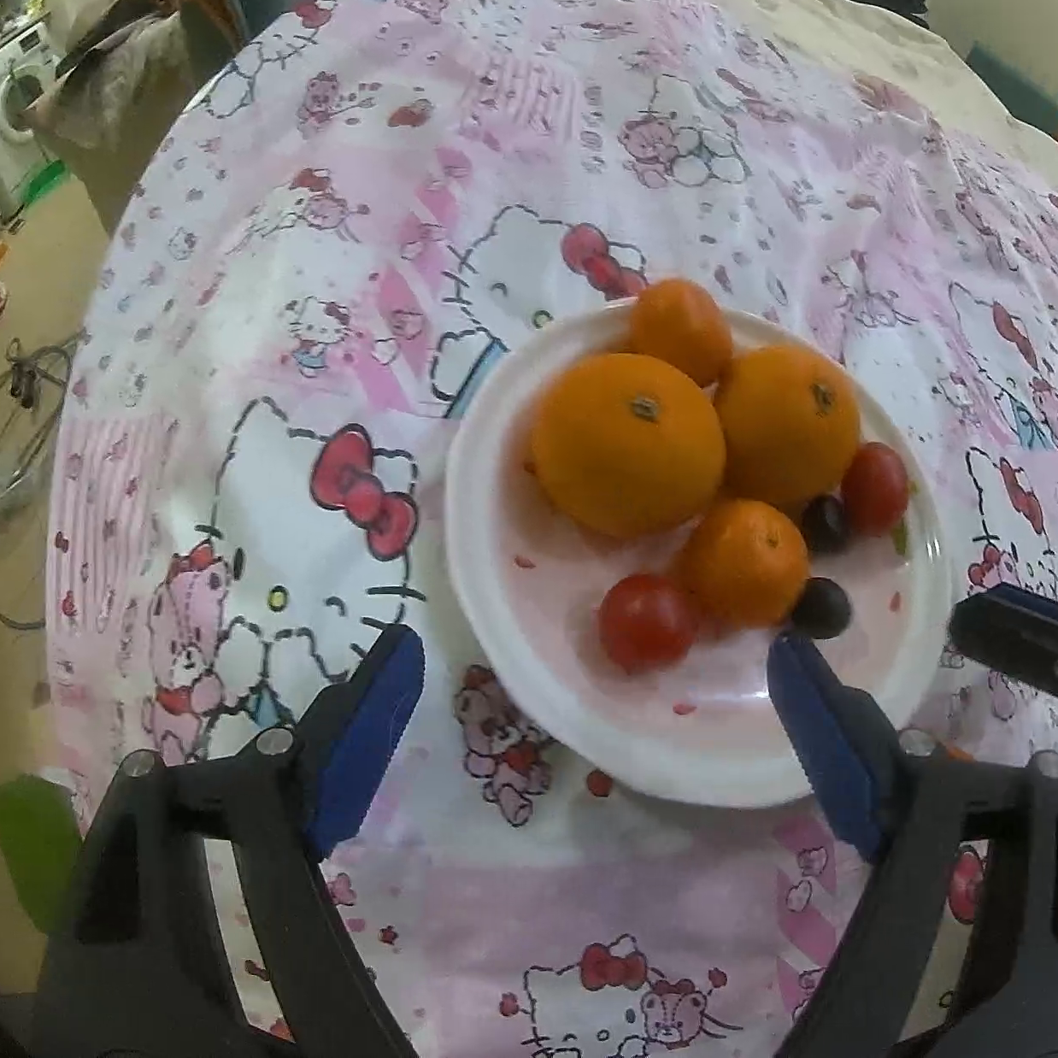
[request] Given the location of the white plate at column 505, row 656, what camera-frame translation (left/right, up/down, forward/back) would bring the small tomato at column 646, row 620 to it?
(A) 4 cm to the left, 1 cm down, 2 cm back (B) 4 cm to the right, 1 cm down, 2 cm back
[reply] (A) 4 cm to the left, 1 cm down, 2 cm back
[request] Is the small tomato at column 646, row 620 narrow enough for a parallel gripper with a 6 cm stroke?
(A) No (B) Yes
[reply] (B) Yes
